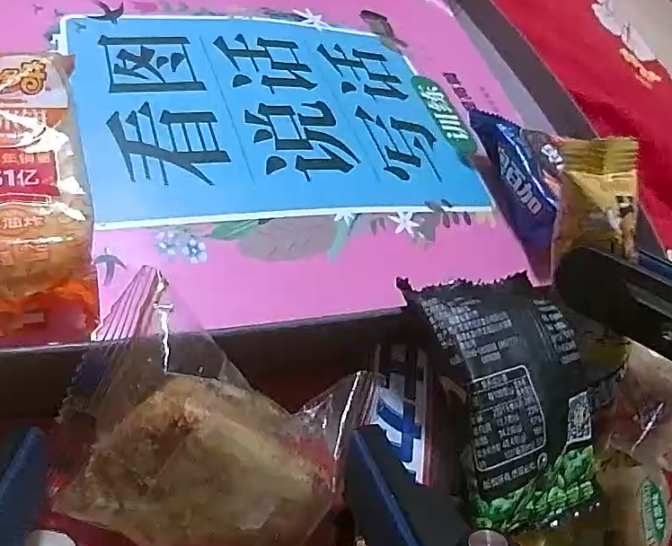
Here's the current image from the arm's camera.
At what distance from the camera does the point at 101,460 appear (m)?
Around 0.097 meters.
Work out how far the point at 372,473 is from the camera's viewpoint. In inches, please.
Close to 3.9 inches.
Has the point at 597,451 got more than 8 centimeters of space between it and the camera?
yep
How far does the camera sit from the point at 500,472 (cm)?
12.2 centimeters.
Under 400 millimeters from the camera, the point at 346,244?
yep
